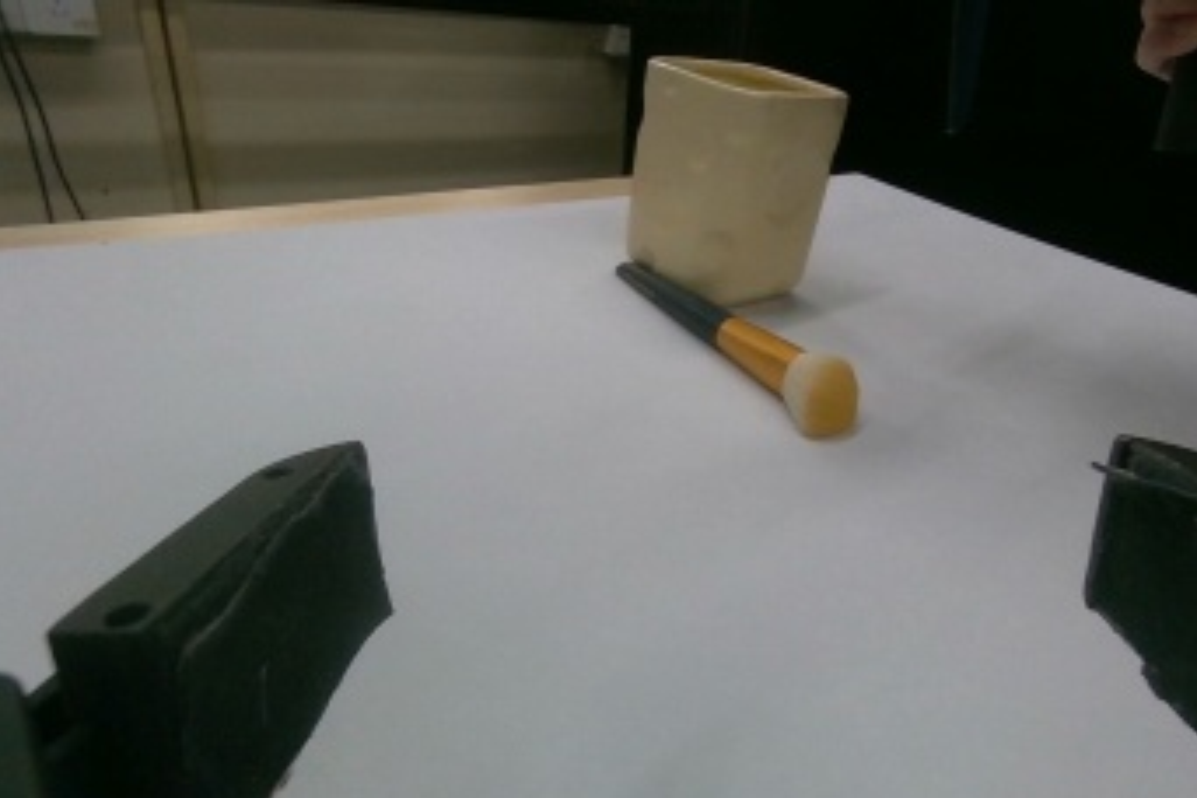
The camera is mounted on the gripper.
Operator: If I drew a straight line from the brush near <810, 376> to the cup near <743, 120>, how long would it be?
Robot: 12.5 centimeters.
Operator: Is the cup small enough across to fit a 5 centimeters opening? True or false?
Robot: False.
